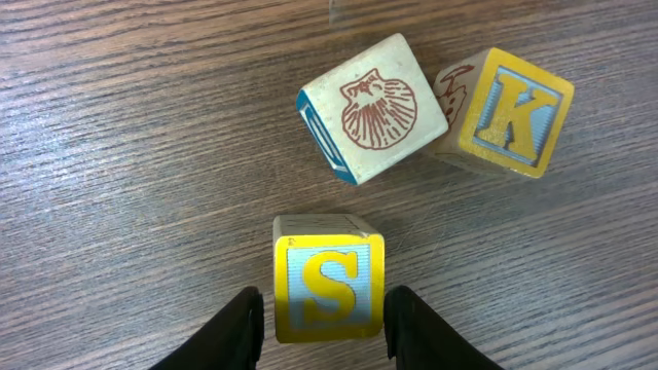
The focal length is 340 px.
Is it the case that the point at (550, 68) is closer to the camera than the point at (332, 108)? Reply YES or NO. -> NO
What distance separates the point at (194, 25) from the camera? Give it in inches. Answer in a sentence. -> It's about 4.2 inches away.
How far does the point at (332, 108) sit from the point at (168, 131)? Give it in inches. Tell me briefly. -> Somewhere around 2.3 inches.
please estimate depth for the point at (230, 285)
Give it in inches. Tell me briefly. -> Roughly 4.5 inches.
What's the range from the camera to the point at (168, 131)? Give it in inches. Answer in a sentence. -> The depth is 4.2 inches.
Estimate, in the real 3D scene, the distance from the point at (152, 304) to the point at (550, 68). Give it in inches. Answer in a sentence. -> I'd say 6.6 inches.
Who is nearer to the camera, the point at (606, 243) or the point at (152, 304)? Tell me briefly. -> The point at (152, 304), by the look of it.
